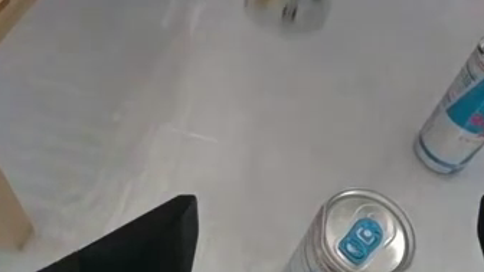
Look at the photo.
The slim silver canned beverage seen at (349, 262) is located 12 cm from the end effector's fingertips.
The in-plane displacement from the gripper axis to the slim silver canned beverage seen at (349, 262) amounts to 2 cm right and 8 cm down.
